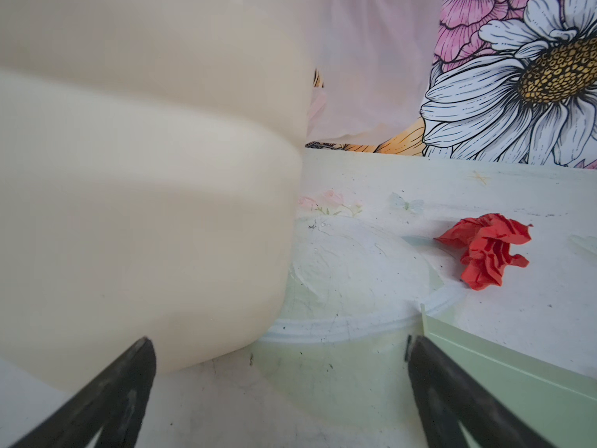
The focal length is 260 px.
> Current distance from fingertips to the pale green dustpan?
~23.2 centimetres.
